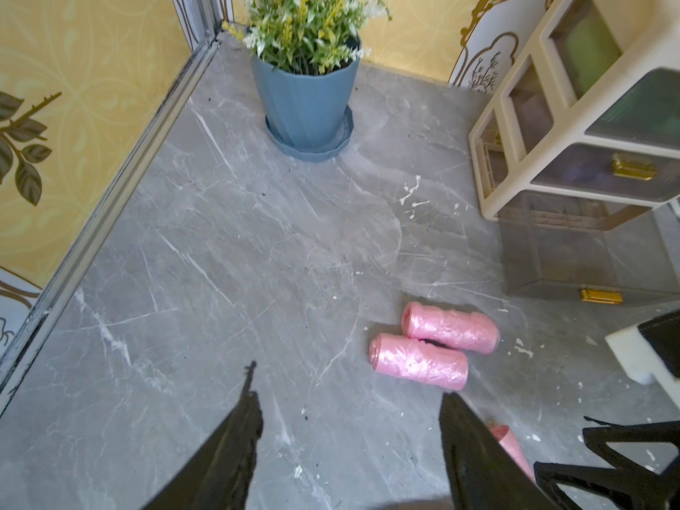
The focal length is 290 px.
(1) Verify: the paired rolls @ (420, 359) has smaller depth from the camera than the spot at pixel (264, 230).
Solution: Yes
(2) Is the spot at pixel (52, 474) nearer than 20 cm to the camera or not?
Solution: No
(3) distance from the paired rolls @ (420, 359) to the spot at pixel (52, 474)? In cm, please. Tell me briefly.
Solution: approx 34.1 cm
(4) Can you tell how much farther the camera is from the spot at pixel (29, 258) than from the spot at pixel (284, 451)? In cm, please. Tell me briefly.
Solution: Close to 4.4 cm.
(5) How far from the camera would you say the spot at pixel (223, 128) is? In cm, please. Answer in a sentence.
Solution: It's roughly 41.9 cm from the lens.
